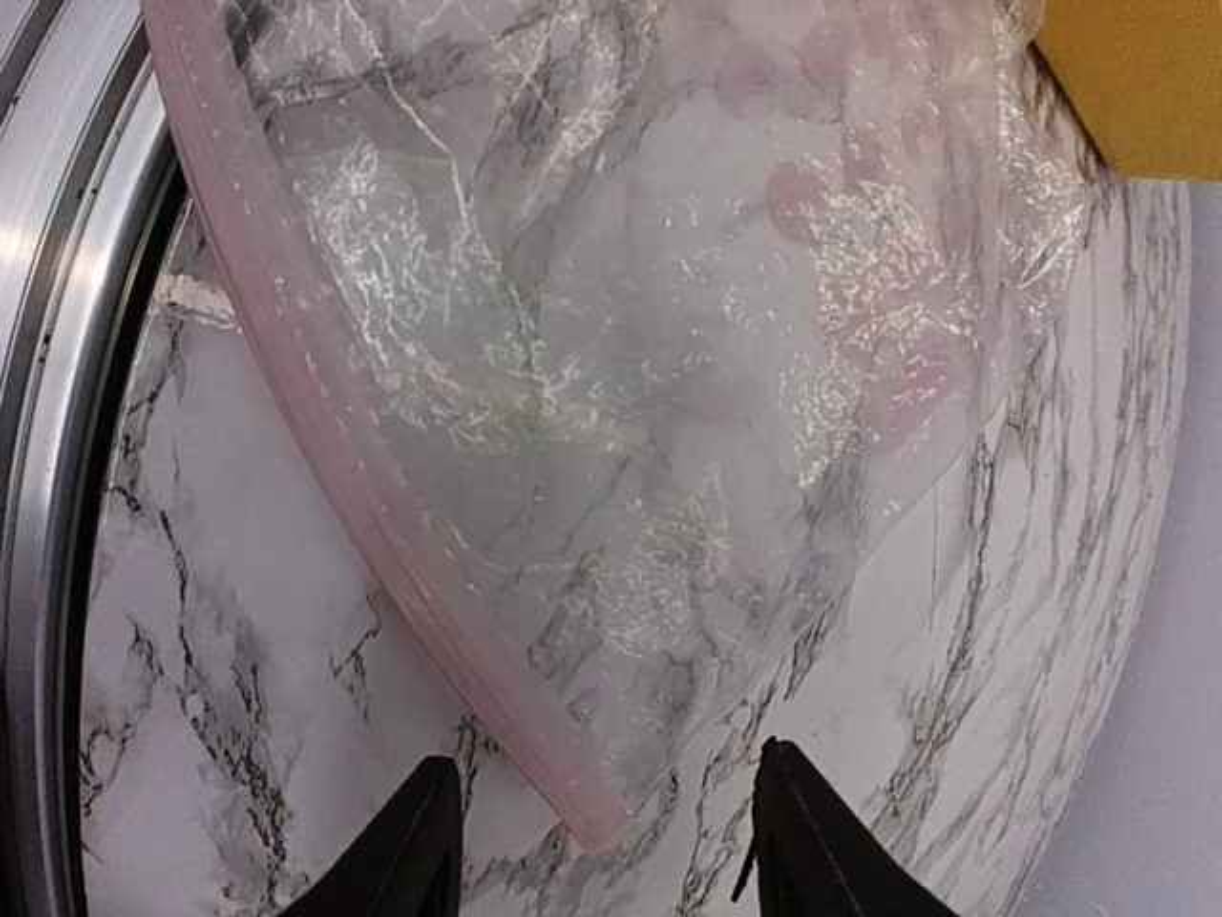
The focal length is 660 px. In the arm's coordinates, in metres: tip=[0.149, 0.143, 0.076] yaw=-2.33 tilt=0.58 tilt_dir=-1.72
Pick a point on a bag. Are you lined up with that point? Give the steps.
Bag: at (631, 344)
Going straight down, the gripper lands at: (475, 645)
Error right in the picture ≈ 0.046 m
Error up in the picture ≈ 0.069 m
Picture right, in the arm's axes = (cos(yaw), sin(yaw)) = (cos(-2.33), sin(-2.33)) = (-0.688, -0.725)
Picture up, in the arm's axes = (-sin(yaw), cos(yaw)) = (0.725, -0.688)
Move = error right × picture right + error up × picture up = 0.046 × (-0.688, -0.725) + 0.069 × (0.725, -0.688) = (0.018, -0.081) m
New position = tip + move = (0.149, 0.143) + (0.018, -0.081) = (0.167, 0.062) m
Distance to move = √(0.018² + (-0.081)²) = 0.083 m
Lined up (within 0.02 m)? 0.083 ≥ 0.02, so no
